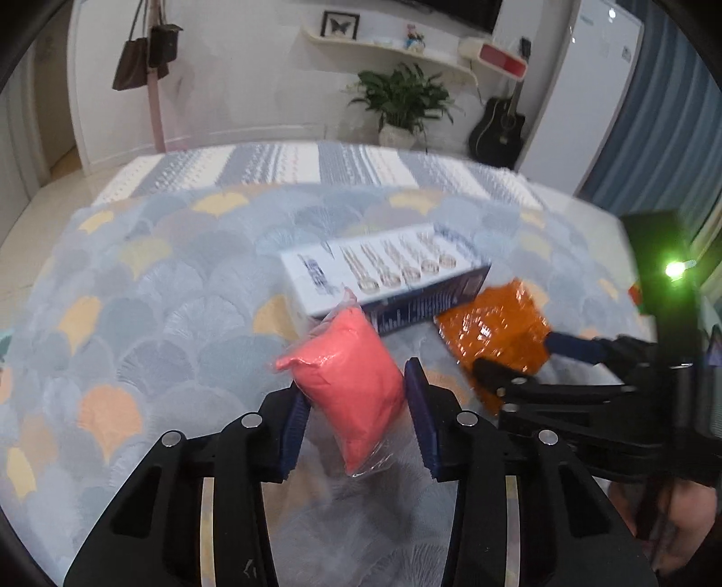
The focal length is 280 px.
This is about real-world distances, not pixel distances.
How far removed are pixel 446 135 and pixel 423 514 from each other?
187.0 centimetres

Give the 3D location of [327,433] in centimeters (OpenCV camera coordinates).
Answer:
(-1.8, 7.0, 13.2)

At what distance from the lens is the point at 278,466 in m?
0.062

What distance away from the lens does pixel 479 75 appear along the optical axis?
3.842ft

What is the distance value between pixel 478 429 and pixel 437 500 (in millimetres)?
82

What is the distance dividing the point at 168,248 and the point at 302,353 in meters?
0.171

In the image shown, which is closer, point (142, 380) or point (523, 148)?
point (142, 380)

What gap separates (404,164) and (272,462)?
0.391 meters

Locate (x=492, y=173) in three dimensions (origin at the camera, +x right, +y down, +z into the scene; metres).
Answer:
(0.236, -0.227, 0.427)

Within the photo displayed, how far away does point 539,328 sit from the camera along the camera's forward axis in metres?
0.193

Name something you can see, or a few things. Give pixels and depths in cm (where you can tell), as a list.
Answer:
- white fridge (582, 90)
- pink plastic packet (349, 375): 10.5 cm
- coat stand (153, 76)
- potted plant (399, 106): 103.9 cm
- guitar (497, 128): 138.8 cm

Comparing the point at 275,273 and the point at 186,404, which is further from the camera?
the point at 275,273

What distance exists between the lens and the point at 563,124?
1.115 m

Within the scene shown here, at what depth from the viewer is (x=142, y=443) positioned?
9.8 cm

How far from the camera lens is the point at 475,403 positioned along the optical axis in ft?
0.510

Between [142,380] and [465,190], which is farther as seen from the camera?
[465,190]

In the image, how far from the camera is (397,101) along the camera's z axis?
1035 millimetres

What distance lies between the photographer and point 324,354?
103 millimetres
